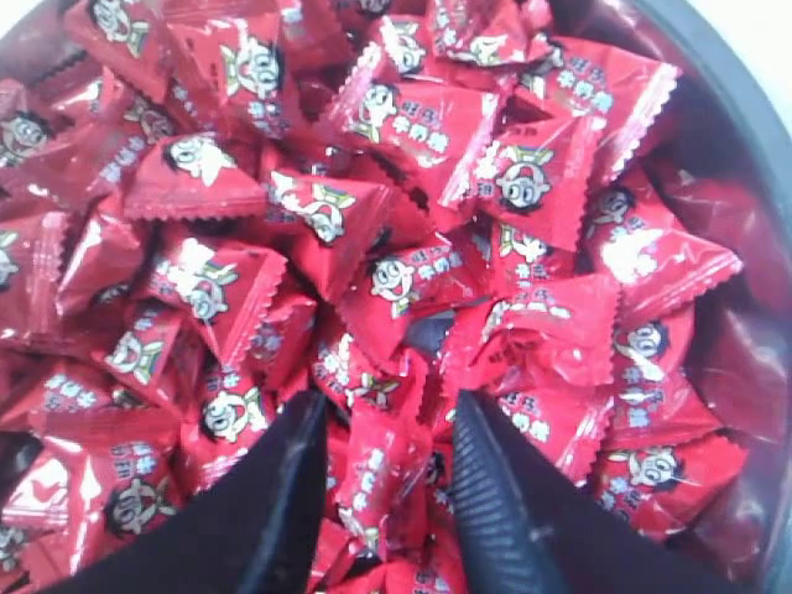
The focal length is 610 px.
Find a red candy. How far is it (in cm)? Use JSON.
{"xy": [663, 266], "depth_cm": 14.6}
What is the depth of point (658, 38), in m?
0.139
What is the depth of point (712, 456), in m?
0.139
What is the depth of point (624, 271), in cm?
14.9
